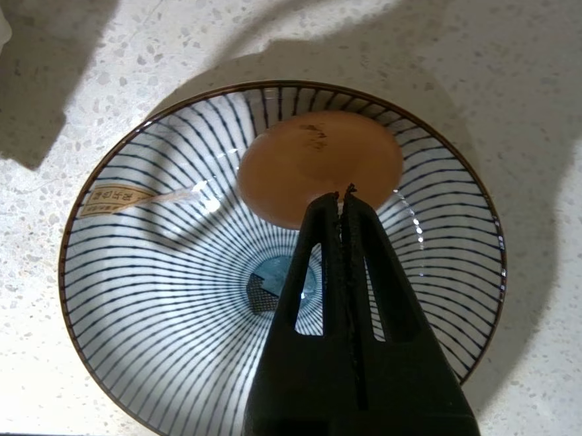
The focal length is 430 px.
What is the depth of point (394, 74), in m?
0.173
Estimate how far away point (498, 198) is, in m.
0.196
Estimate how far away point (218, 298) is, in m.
0.203
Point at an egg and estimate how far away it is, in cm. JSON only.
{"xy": [320, 165], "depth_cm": 13.4}
